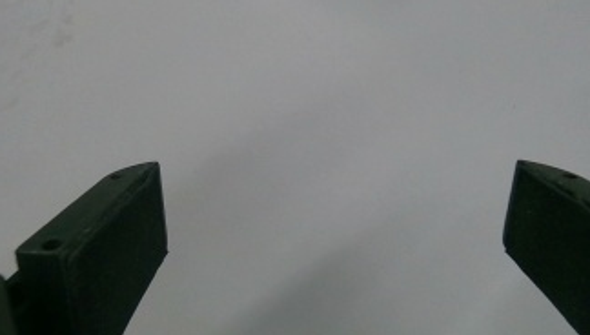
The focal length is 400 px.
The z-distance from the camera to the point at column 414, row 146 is 0.176 m.
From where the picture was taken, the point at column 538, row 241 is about 0.084 m away.
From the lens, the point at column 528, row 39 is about 0.202 m away.
